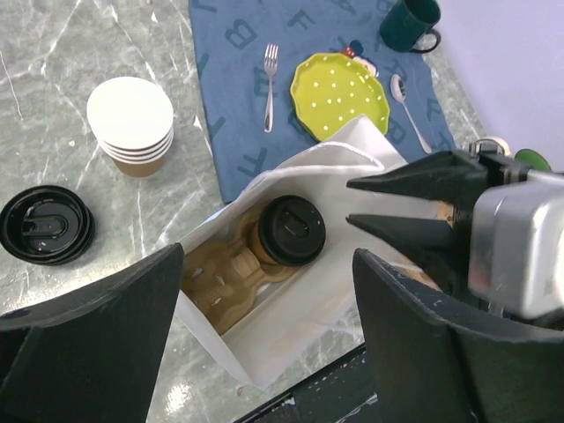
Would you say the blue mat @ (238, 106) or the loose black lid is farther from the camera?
the blue mat
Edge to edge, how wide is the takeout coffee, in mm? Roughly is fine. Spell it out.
eighty-one millimetres
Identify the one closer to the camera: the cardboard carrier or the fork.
the cardboard carrier
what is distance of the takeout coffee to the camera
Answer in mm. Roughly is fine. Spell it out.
four hundred eight millimetres
